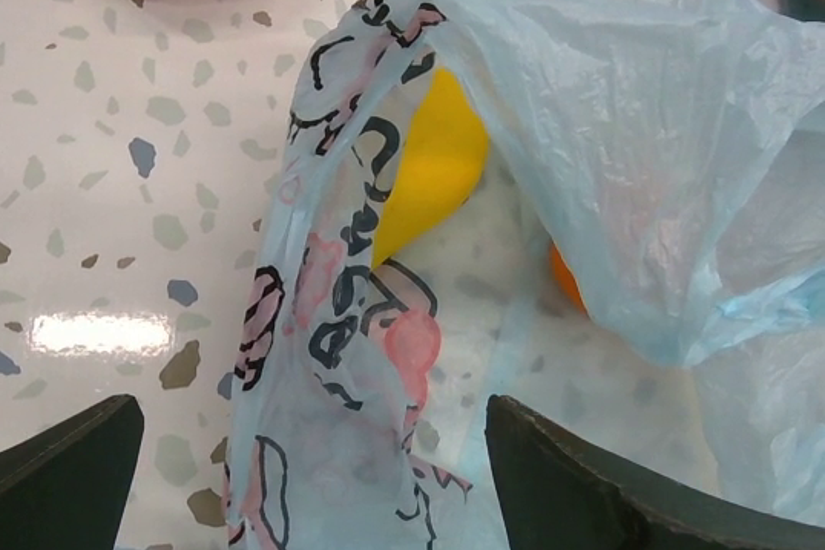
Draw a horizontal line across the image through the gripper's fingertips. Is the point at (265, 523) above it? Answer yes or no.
no
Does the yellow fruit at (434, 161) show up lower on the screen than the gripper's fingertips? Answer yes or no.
no
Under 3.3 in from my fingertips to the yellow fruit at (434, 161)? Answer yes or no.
no
